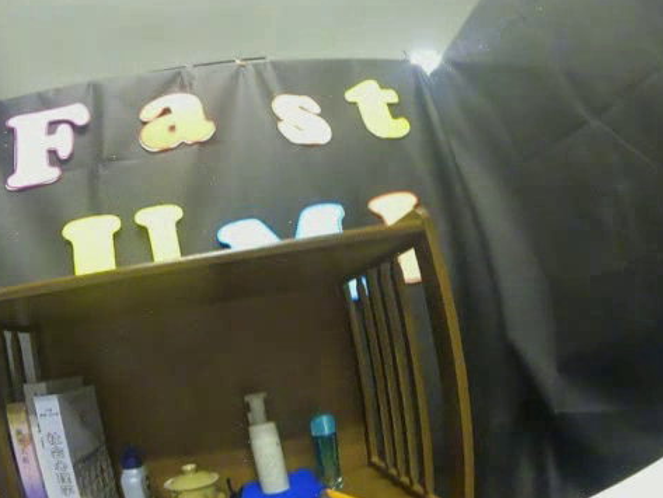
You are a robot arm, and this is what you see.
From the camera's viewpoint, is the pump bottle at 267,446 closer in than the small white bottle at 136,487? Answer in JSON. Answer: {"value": false}
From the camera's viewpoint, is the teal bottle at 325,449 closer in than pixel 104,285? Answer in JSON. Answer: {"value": false}
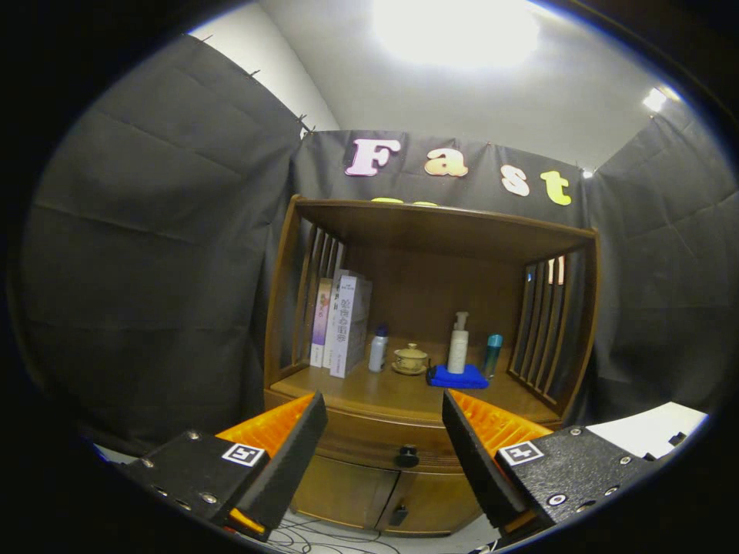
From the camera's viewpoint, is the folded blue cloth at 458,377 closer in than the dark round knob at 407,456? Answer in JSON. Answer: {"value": false}
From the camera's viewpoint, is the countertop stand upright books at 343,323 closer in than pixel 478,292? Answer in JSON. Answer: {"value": true}
